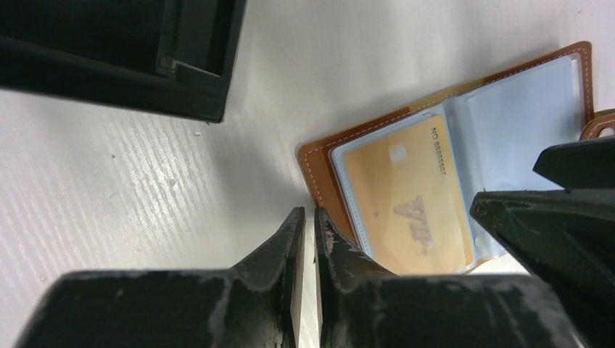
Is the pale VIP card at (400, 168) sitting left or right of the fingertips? right
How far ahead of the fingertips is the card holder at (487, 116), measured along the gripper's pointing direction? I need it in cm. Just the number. 3.6
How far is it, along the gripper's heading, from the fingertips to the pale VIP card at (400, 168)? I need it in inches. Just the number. 0.6
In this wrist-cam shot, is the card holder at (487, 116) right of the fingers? Yes.
